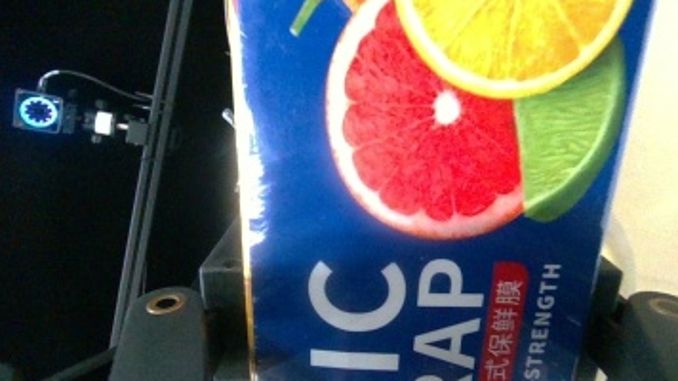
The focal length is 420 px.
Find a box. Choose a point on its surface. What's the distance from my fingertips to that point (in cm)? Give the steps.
Where the fingertips would meet: pixel (380, 235), depth ≈ 11.2 cm
Box: pixel (433, 100), depth ≈ 6.0 cm
Ahead = object depth − fingertip depth = 6.0 − 11.2 = -5.2 cm
Right of the fingertips ≈ 0.4 cm
Down from the fingertips ≈ -2.3 cm
Distance = √(ahead² + right² + down²) = √((-5.2)² + 0.4² + (-2.3)²) = 5.7 cm
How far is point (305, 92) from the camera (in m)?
0.060
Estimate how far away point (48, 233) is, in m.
0.811
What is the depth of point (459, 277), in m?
0.069
